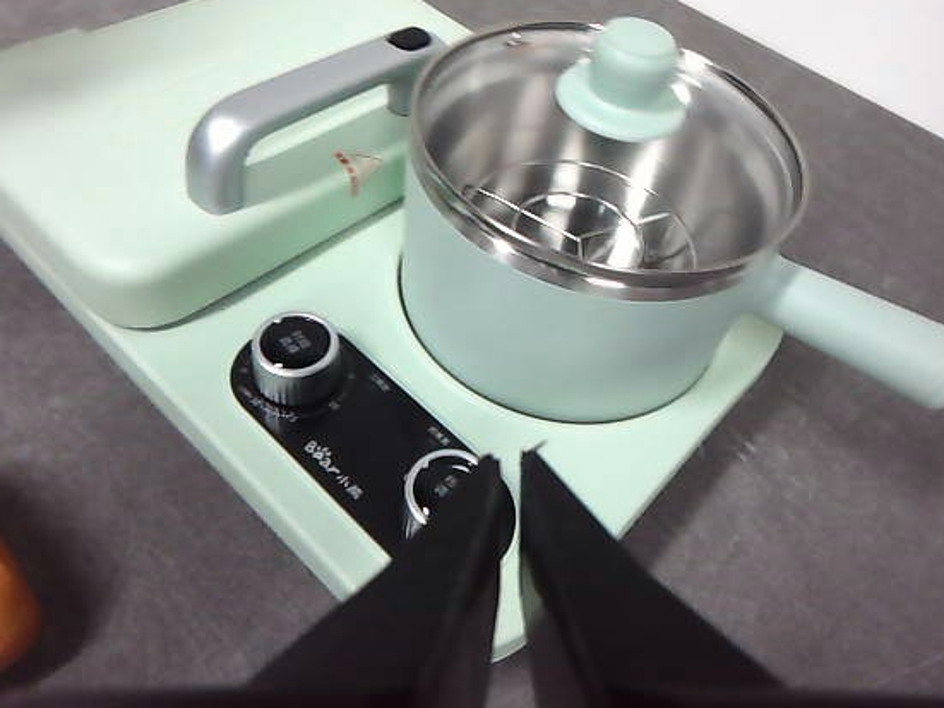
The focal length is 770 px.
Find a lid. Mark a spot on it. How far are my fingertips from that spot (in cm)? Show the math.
Where the fingertips would meet: pixel (513, 479), depth ≈ 12.3 cm
Lid: pixel (593, 155), depth ≈ 37.0 cm
Forward = object depth - fingertip depth = 37.0 - 12.3 = 24.7 cm
Right of the fingertips ≈ 4.0 cm
Down from the fingertips ≈ -9.6 cm
Distance = √(forward² + right² + down²) = √(24.7² + 4.0² + (-9.6)²) = 26.8 cm
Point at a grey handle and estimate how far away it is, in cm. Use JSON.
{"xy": [244, 117], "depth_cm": 30.5}
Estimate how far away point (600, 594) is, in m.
0.08
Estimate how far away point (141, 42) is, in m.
0.39
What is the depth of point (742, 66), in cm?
64.6
